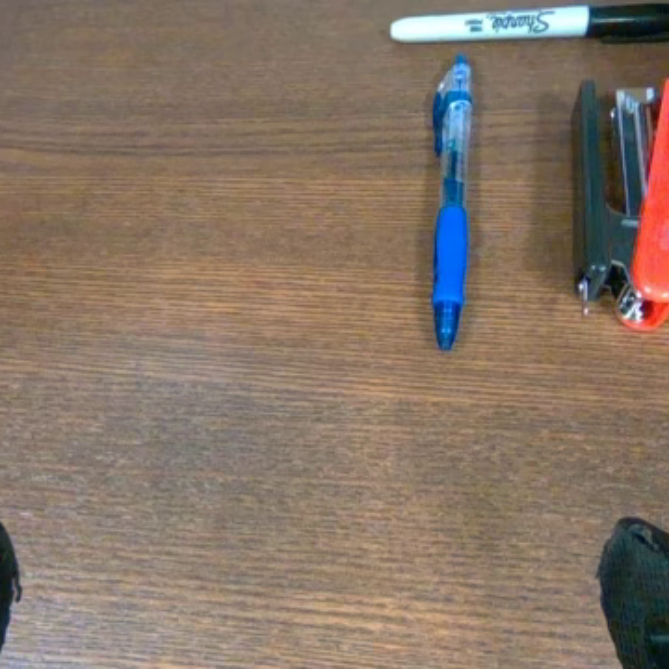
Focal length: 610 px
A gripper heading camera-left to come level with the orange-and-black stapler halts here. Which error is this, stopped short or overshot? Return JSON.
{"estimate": "overshot"}
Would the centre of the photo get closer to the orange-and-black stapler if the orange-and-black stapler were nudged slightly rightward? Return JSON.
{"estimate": "no"}
